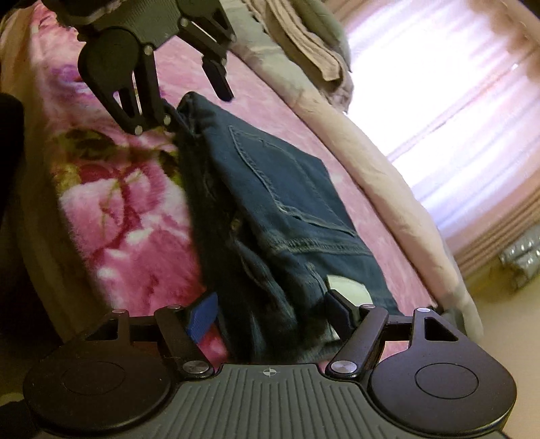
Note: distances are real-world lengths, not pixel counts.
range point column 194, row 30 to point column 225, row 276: 22.0 cm
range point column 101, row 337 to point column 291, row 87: 83.1 cm
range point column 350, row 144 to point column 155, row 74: 65.1 cm
